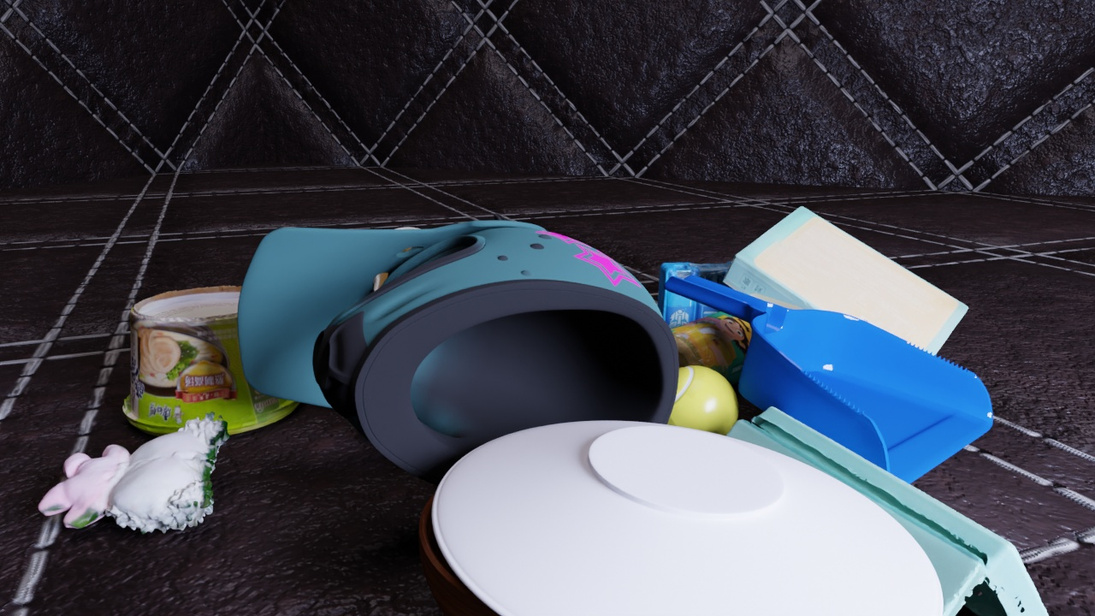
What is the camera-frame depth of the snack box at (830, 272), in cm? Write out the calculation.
Edge pixels: (748, 244), (960, 322)
True size across the line of sight ≈ 21.9 cm
Apparent size = √((960 − 748)² + (322 − 244)²) = 226 px
Focal length ≈ 780 px
Distance = focal length × true size / apparent size = 780 × 21.9 / 226 = 75.6 cm
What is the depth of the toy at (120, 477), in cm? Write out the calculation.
Edge pixels: (38, 509), (217, 457)
True size across the line of sight ≈ 12.1 cm
Apparent size = √((217 − 38)² + (509 − 457)²) = 186 px
Distance = focal length × true size / apparent size = 780 × 12.1 / 186 = 50.7 cm
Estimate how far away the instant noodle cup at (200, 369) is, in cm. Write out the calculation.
Edge pixels: (123, 403), (298, 403)
True size across the line of sight ≈ 14.9 cm
Apparent size = 298 − 123 = 175 px
Distance = focal length × true size / apparent size = 780 × 14.9 / 175 = 66.4 cm
